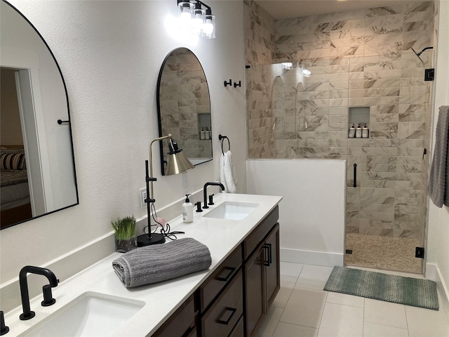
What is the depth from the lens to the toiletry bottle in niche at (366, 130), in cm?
364.1
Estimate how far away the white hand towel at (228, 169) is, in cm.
310.4
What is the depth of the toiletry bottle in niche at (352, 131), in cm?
360.5
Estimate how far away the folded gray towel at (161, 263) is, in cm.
146.0
